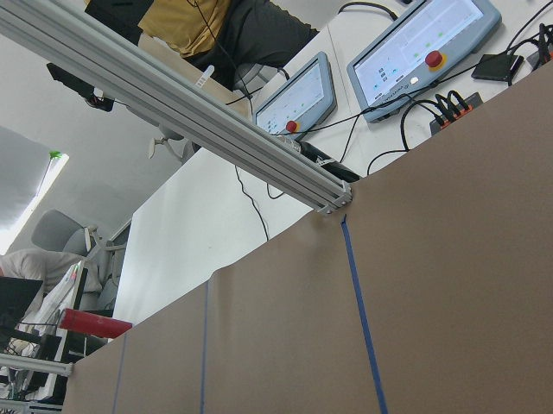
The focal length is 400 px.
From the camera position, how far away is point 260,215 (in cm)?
106.4

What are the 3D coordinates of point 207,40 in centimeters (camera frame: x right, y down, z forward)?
(-26.4, -62.4, 151.0)

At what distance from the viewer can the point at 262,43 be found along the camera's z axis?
4.661 ft

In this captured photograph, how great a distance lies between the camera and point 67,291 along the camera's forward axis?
2.217m

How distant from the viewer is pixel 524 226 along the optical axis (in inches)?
17.87

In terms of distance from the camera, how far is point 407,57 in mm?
813

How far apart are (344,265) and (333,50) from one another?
2.272 feet

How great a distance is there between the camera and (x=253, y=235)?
1.052 m

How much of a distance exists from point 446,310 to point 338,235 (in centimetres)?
22.4

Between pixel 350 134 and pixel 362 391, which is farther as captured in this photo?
pixel 350 134

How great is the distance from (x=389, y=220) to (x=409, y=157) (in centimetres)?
10.4

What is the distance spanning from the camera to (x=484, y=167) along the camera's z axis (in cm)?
51.6

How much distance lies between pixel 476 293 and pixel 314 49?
90.3 cm

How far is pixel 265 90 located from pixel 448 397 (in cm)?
104.5

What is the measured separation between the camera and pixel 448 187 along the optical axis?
54.6 centimetres

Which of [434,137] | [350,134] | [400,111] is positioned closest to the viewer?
[434,137]

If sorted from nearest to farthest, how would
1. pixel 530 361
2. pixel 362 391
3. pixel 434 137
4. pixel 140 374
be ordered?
pixel 530 361, pixel 362 391, pixel 434 137, pixel 140 374

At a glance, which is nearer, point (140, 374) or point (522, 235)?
point (522, 235)

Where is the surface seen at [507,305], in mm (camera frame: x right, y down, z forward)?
(252, 110, 436)

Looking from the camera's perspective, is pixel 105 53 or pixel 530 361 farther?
pixel 105 53

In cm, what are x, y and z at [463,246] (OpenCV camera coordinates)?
(23.2, 5.1, 49.9)

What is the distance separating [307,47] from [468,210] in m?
0.865

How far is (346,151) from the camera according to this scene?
89.3 centimetres
